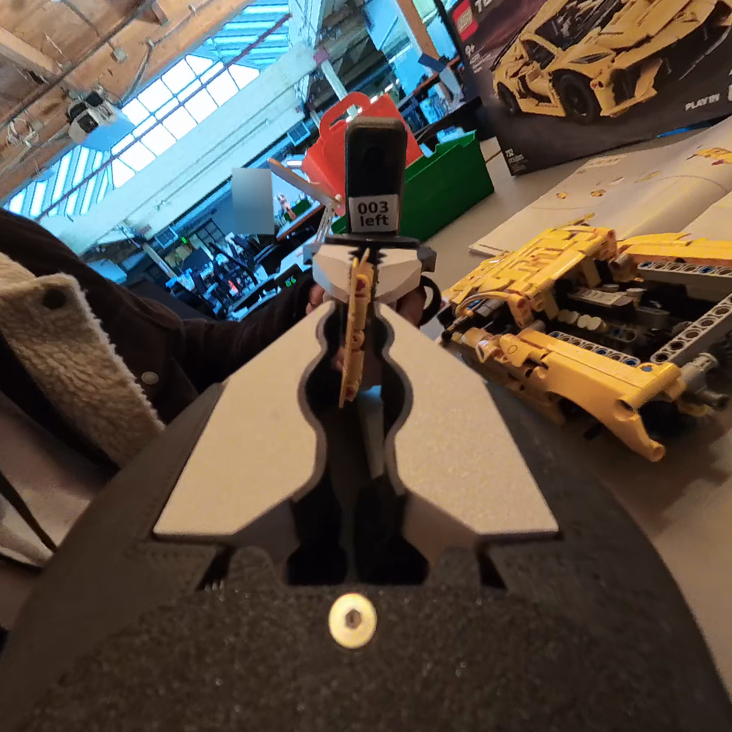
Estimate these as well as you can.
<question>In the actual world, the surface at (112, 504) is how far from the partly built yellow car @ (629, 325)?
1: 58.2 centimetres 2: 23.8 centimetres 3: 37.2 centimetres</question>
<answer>2</answer>
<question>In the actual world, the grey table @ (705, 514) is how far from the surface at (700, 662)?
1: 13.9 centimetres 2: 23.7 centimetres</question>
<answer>1</answer>
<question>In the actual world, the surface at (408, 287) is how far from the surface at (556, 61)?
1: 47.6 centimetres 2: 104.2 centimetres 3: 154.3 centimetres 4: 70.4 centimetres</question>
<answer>1</answer>
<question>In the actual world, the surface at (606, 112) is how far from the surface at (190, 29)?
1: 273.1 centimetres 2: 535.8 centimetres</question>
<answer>2</answer>
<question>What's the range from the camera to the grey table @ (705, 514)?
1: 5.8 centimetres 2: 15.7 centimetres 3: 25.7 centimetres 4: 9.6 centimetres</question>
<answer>2</answer>
